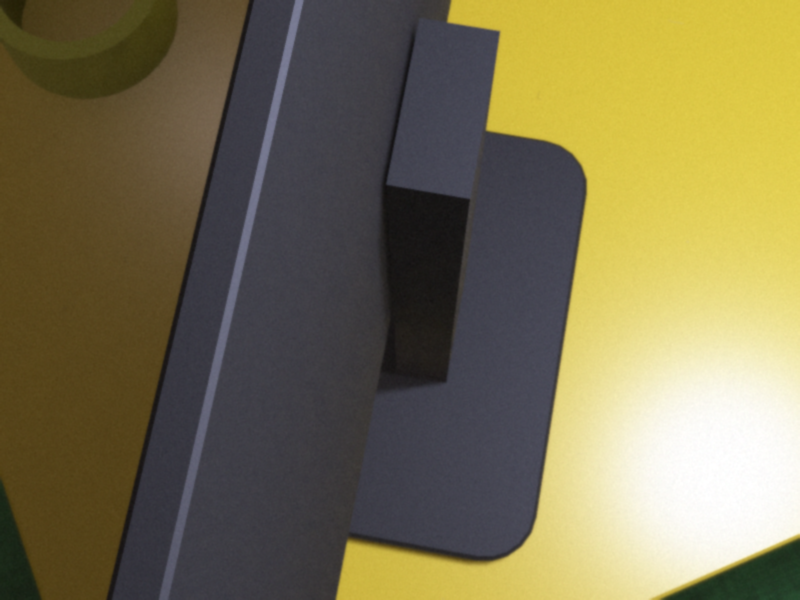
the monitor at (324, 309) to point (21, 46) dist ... 417 mm
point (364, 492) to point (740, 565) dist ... 848 mm
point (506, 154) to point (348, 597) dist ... 239 mm
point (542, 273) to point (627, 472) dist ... 108 mm
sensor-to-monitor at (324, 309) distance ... 288 mm
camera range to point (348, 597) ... 618 mm
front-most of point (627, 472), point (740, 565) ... point (627, 472)
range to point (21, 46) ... 644 mm
